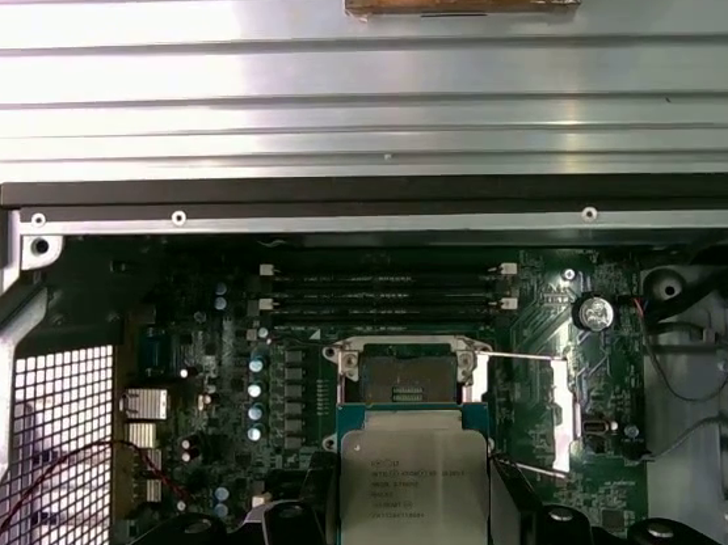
In terms of distance from the camera, does point <402, 359> exceed the cpu @ <413, 497>? Yes or no?
Yes

distance from camera to the green board @ <219, 339>? In centimeters, please. Leave out the unit.
32.5

dist point <1, 277> to the green board @ <219, 339>? In centimeters, please. Leave out the unit.
15.1

Which is farther out, point <472, 85> or point <1, 277>?
point <472, 85>

